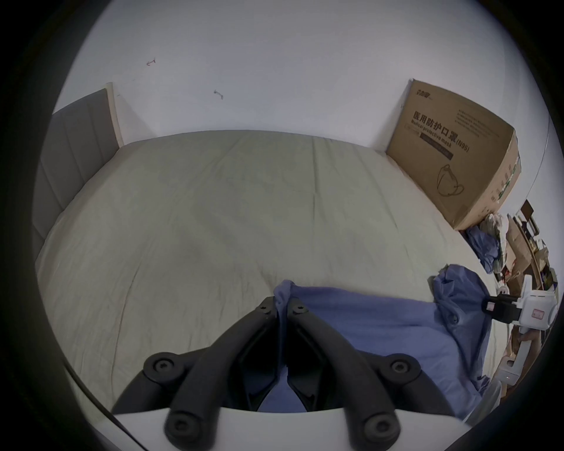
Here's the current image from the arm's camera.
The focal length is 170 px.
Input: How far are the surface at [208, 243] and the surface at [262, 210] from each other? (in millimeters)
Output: About 121 mm
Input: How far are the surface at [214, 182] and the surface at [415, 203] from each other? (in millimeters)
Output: About 621 mm
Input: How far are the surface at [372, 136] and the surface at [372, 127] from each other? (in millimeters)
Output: About 53 mm
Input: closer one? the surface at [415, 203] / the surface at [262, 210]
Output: The surface at [262, 210]
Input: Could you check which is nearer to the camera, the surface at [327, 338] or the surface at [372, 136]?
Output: The surface at [327, 338]
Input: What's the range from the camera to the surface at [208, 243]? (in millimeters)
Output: About 253 mm
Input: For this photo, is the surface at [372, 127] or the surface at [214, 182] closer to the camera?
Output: The surface at [214, 182]
